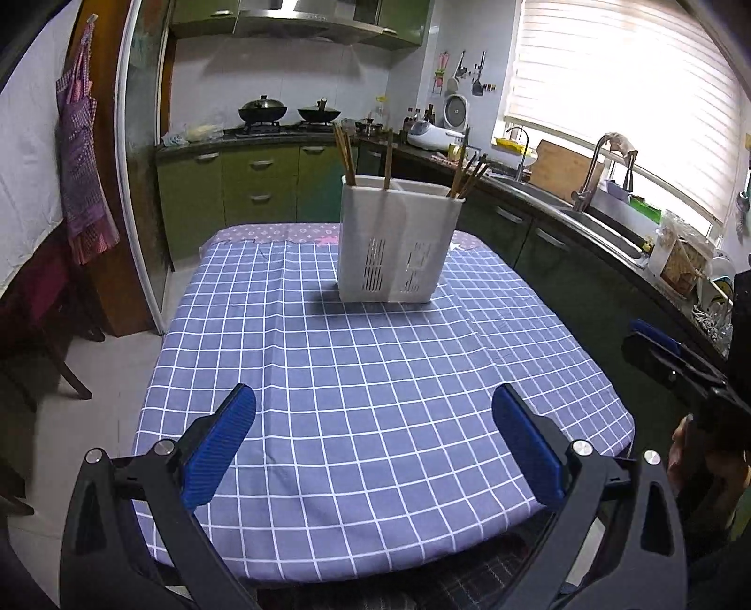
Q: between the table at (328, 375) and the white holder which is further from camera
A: the white holder
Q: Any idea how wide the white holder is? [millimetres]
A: 139 mm
